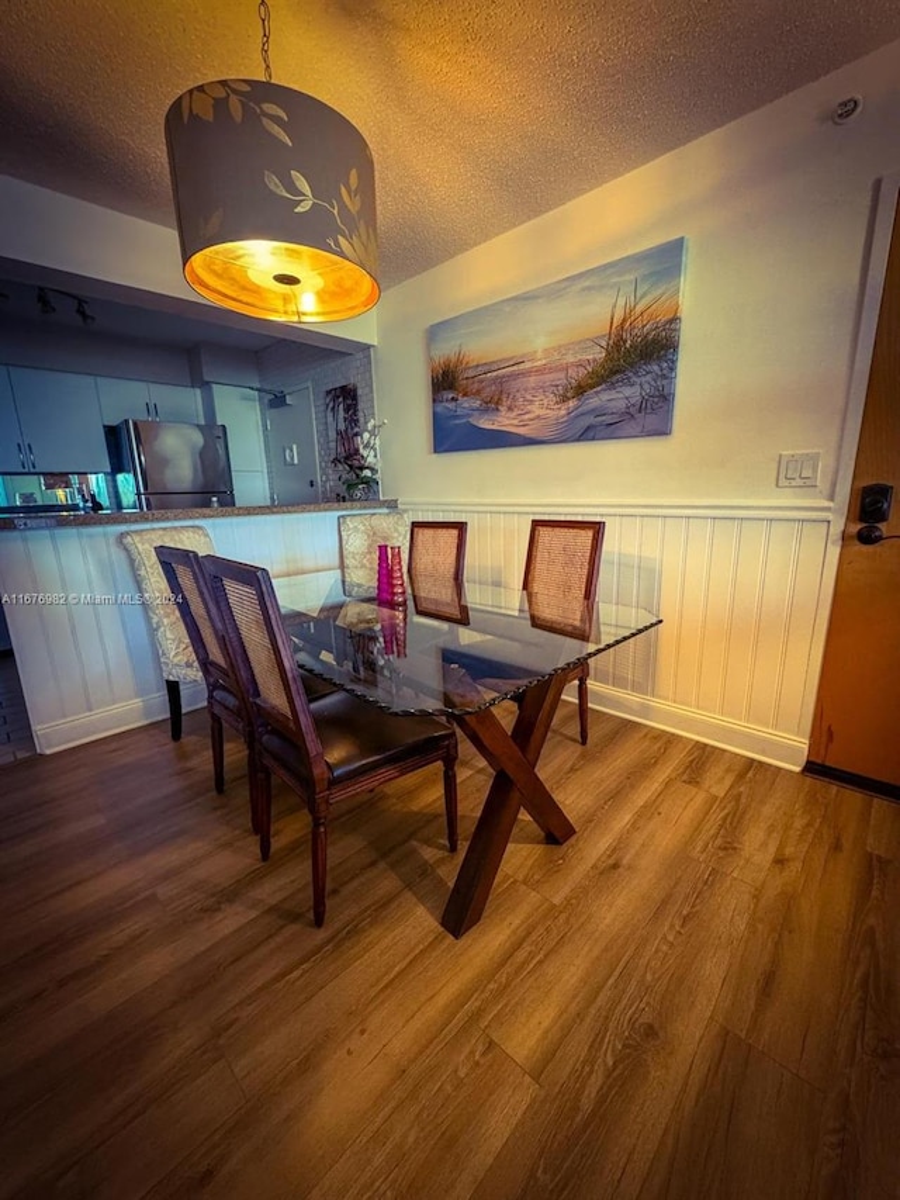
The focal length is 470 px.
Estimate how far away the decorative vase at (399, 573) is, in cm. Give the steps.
Edge pixels: (396, 546), (399, 608)
Actual size ≈ 26.3 cm
Size in pixels = sqrt((399 - 396)^2 + (608 - 546)^2) = 62 px
Depth = focal length * actual size / size in pixels = 470 * 26.3 / 62 = 199.4 cm
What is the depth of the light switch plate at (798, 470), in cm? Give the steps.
Edge pixels: (777, 470), (820, 470)
Actual size ≈ 15.7 cm
Size in pixels = 820 - 777 = 43 px
Depth = focal length * actual size / size in pixels = 470 * 15.7 / 43 = 171.6 cm
